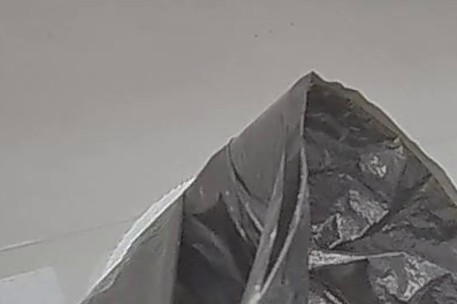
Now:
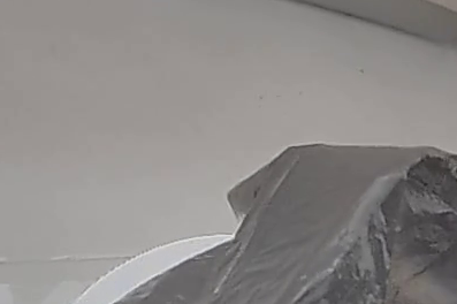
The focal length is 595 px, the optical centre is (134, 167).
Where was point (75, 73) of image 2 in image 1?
[73, 51]
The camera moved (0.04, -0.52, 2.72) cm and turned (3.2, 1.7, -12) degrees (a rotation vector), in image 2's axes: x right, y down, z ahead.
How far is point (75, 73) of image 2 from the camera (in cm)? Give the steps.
Match in image 1: (73, 51)
Lens distortion: small
Corrected for the turn = (73, 51) rotated by (-3.2, -1.7, 12) degrees = (78, 73)
Shift in x = 78 - 75 = 3 px, too small to triangulate
Depth by eye ~ 63.3 cm
